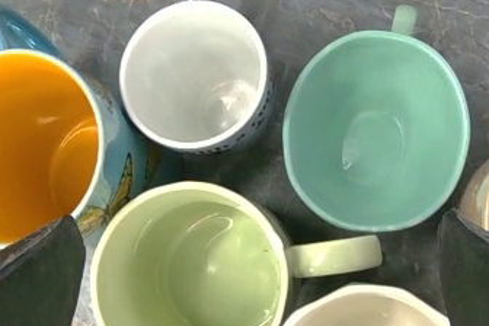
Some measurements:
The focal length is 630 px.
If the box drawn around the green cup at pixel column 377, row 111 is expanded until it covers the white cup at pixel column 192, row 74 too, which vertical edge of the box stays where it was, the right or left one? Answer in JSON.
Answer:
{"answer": "right"}
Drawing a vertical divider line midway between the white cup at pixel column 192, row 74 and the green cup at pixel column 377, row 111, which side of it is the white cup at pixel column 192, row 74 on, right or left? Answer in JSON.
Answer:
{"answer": "left"}
